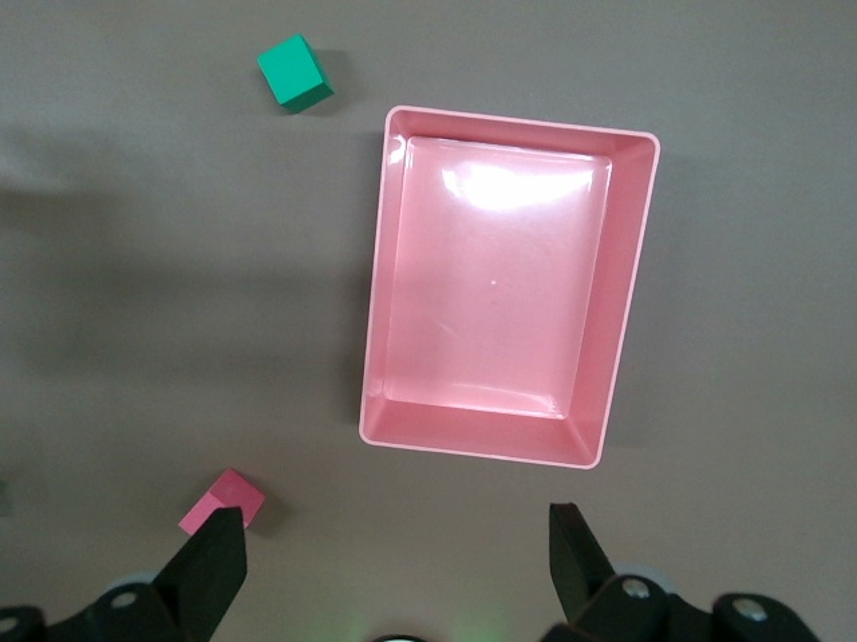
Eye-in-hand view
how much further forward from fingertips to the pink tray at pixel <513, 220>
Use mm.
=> 414mm
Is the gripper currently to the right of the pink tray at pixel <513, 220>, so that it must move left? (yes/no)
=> no
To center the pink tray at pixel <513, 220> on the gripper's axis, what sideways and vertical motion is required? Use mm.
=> right 104mm; up 125mm
